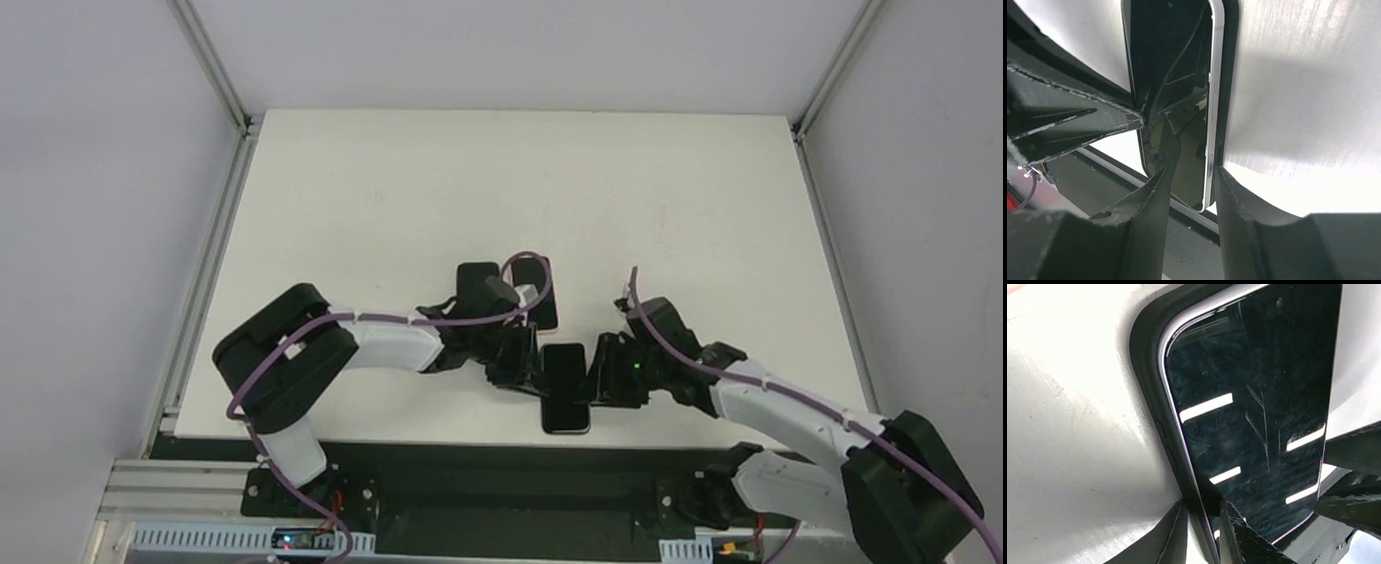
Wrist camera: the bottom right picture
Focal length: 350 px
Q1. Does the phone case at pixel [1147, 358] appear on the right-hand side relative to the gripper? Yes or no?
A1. no

